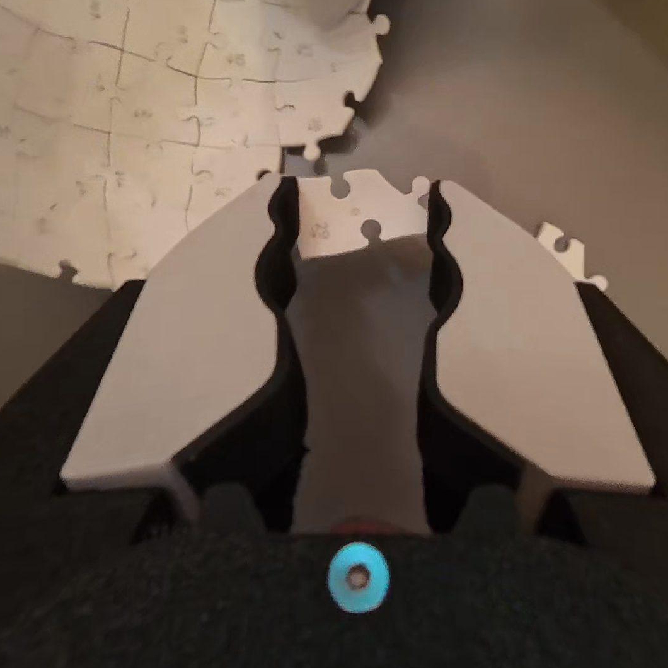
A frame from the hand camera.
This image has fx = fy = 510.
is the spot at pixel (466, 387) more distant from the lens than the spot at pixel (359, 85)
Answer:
no
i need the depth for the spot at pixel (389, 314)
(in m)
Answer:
It's about 0.183 m away.
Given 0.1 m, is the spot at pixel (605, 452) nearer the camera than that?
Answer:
yes
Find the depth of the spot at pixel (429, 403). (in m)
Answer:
Depth: 0.075 m.
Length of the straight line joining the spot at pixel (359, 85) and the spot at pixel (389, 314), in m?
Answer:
Close to 0.080 m.
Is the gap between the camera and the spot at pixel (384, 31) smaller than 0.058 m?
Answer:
no
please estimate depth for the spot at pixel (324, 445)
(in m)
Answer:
Close to 0.191 m.
